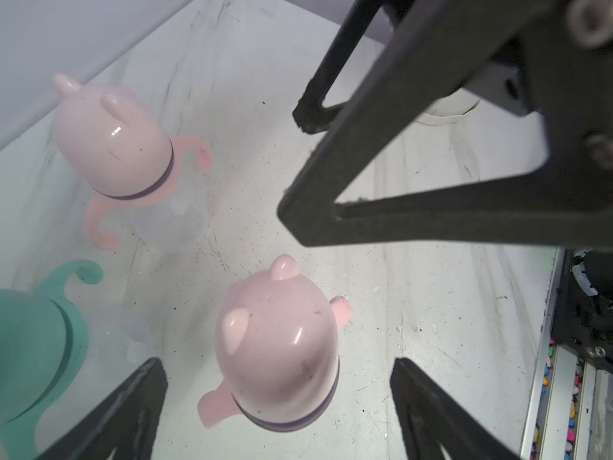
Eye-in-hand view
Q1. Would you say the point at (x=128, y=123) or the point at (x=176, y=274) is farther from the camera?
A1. point at (x=176, y=274)

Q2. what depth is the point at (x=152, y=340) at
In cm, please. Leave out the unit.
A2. 26.8

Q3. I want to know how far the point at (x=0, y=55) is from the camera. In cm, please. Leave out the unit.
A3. 30.2

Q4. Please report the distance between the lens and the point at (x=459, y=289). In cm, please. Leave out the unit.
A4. 33.5

